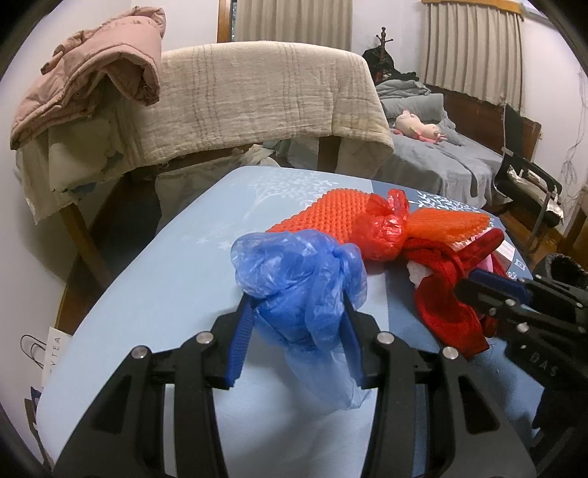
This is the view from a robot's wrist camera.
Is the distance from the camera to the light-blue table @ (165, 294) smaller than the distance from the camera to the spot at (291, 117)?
yep
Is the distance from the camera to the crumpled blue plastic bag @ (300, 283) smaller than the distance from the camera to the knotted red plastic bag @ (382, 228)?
yep
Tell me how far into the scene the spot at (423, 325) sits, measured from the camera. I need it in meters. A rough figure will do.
0.17 meters
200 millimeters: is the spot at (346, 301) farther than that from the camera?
nope
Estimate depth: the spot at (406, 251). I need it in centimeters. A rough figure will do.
20 centimeters
